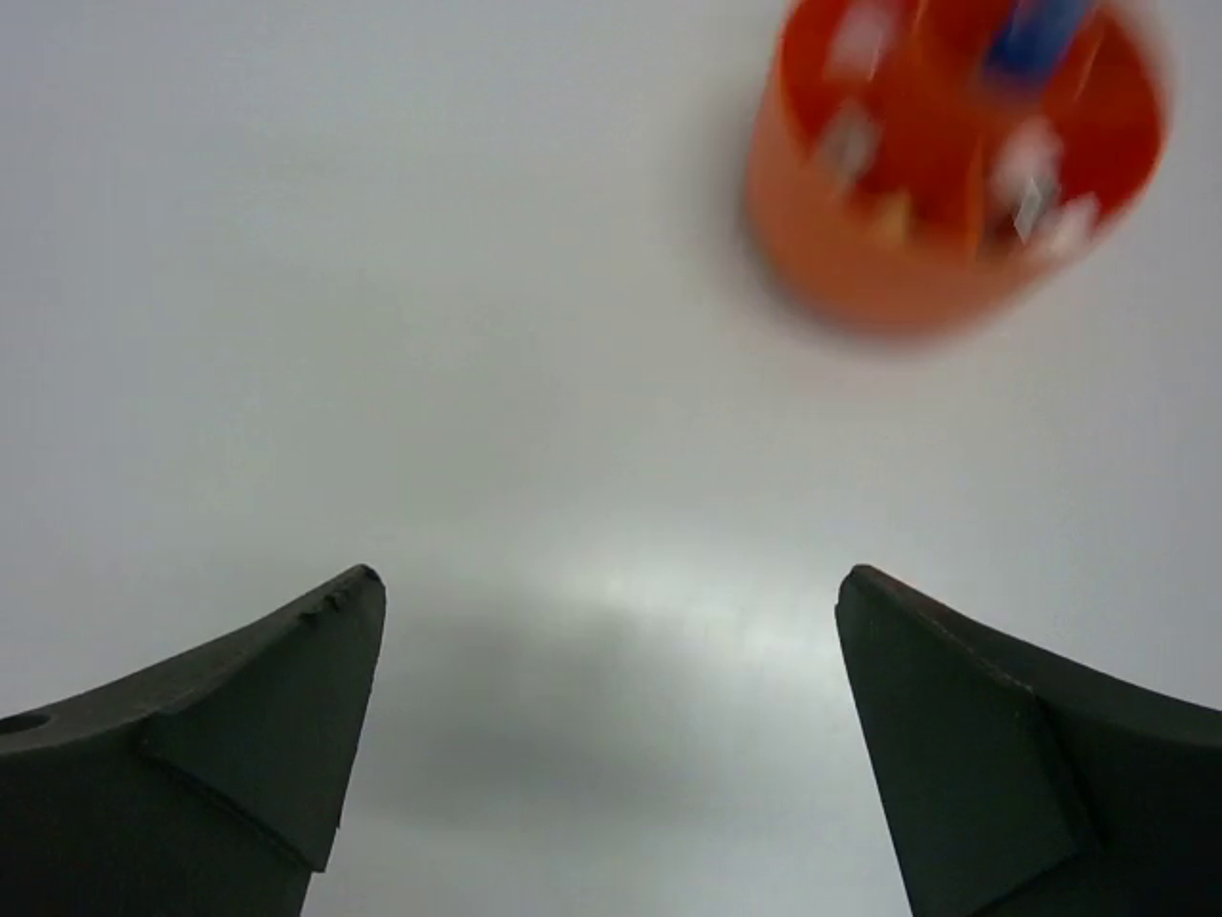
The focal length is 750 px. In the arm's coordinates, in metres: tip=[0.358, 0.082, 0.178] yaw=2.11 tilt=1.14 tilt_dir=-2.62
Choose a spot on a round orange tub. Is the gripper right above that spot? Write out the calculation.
Round orange tub: at (944, 123)
Spot straight below the gripper: (601, 642)
Offset right in the picture ≈ 0.123 m
Offset up in the picture ≈ 0.175 m
Picture right, in the arm's axes = (cos(yaw), sin(yaw)) = (cos(2.11), sin(2.11)) = (-0.513, 0.858)
Picture up, in the arm's axes = (-sin(yaw), cos(yaw)) = (-0.858, -0.513)
Move = offset right × picture right + offset up × picture up = 0.123 × (-0.513, 0.858) + 0.175 × (-0.858, -0.513) = (-0.213, 0.016) m
Target = tip + move = (0.358, 0.082) + (-0.213, 0.016) = (0.145, 0.098) m
Distance to move = √((-0.213)² + 0.016²) = 0.214 m
Lined up (within 0.02 m)? 0.214 ≥ 0.02, so no
